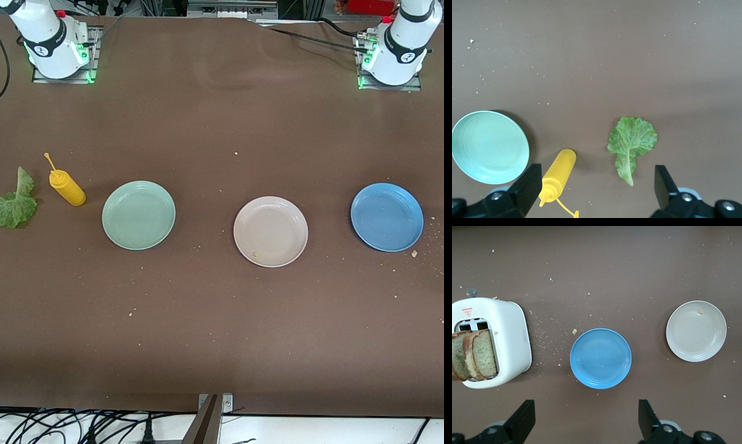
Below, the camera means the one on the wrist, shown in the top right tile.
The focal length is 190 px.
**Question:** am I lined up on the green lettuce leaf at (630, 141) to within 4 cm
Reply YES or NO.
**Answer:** NO

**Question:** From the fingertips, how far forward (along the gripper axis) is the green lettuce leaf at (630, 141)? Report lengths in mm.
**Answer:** 301 mm

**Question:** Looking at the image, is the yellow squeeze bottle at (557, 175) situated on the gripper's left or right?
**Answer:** Left

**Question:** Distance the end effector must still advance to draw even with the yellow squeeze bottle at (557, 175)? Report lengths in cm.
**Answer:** 20.4 cm

